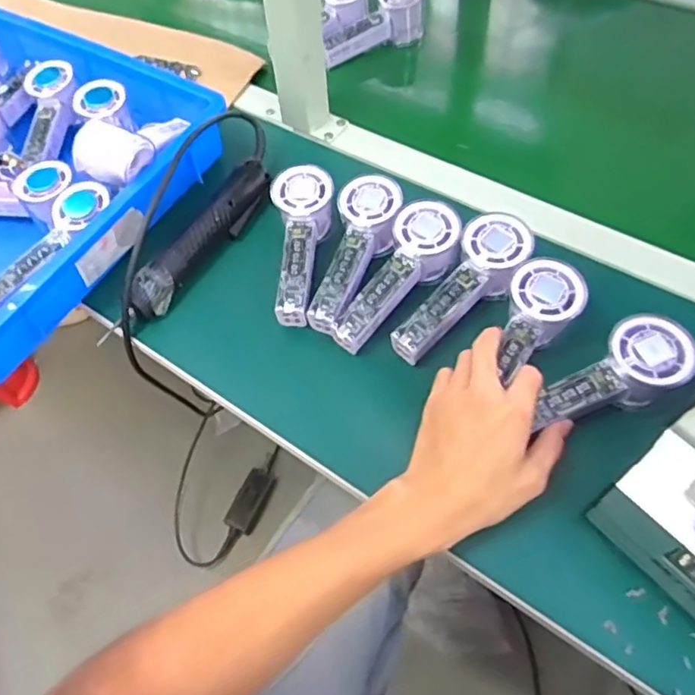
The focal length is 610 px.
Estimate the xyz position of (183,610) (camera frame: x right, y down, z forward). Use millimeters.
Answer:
(-99, 156, 378)

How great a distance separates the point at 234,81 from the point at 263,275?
1.029 feet

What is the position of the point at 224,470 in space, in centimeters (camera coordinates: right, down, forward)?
(-24.7, 24.0, 122.2)

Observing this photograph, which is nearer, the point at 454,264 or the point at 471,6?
the point at 454,264

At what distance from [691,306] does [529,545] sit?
26.1 centimetres

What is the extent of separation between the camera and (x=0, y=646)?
115.6 cm

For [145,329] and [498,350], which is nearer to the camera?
[498,350]

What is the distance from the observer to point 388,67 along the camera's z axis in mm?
830

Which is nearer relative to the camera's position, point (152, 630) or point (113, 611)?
point (152, 630)

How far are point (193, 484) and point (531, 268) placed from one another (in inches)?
35.73

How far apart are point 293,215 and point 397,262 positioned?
0.355ft

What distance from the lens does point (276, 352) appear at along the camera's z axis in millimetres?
542

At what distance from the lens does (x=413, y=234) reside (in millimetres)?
522

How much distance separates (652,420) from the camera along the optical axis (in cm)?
50.8

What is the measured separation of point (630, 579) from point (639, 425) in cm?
12.3

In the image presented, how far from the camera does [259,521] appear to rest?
4.039ft

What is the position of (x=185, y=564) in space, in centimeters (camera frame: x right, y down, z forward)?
(-31.3, 40.9, 119.6)

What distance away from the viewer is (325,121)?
673 millimetres

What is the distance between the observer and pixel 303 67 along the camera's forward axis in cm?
60.6

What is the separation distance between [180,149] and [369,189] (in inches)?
7.37

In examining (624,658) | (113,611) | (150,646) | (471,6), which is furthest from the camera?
(113,611)

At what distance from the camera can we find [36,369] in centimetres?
143.9

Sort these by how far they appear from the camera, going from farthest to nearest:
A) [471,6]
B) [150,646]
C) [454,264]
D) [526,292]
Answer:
[471,6], [454,264], [526,292], [150,646]
